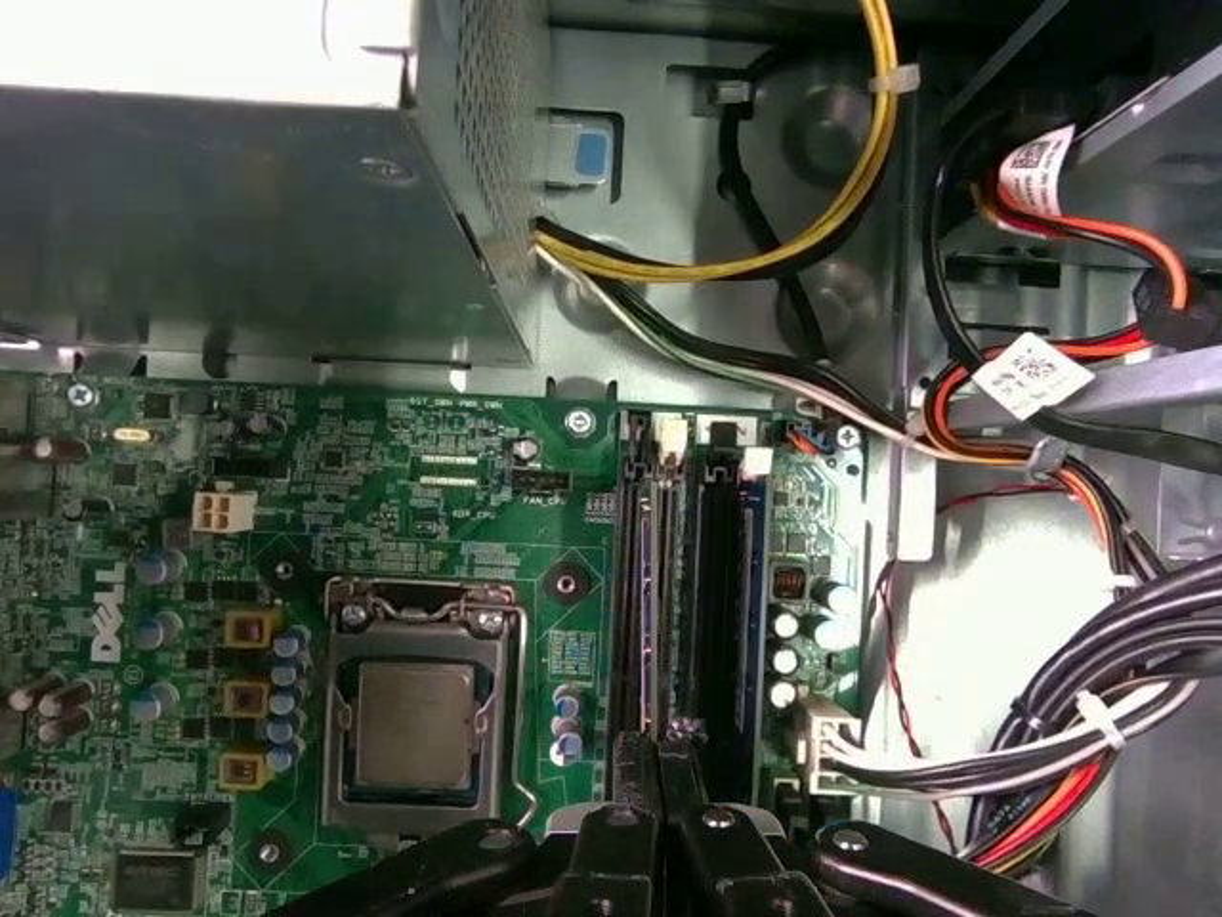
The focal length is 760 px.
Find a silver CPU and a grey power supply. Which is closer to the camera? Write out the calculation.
Silver CPU: at (417, 726), depth ≈ 19.5 cm
Grey power supply: at (231, 191), depth ≈ 8.3 cm
Compare the depths: 8.3 < 19.5
Closer: grey power supply
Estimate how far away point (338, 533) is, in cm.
20.2
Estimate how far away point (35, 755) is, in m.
0.198
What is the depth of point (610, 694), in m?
0.199
